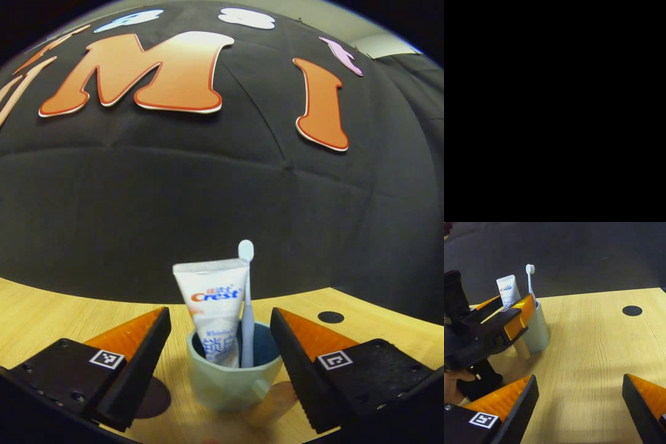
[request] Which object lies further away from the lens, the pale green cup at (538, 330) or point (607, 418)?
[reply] pale green cup at (538, 330)
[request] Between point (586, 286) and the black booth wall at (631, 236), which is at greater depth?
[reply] point (586, 286)
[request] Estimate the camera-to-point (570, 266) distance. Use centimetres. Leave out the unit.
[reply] 47.4
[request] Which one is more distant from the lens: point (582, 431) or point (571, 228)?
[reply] point (571, 228)
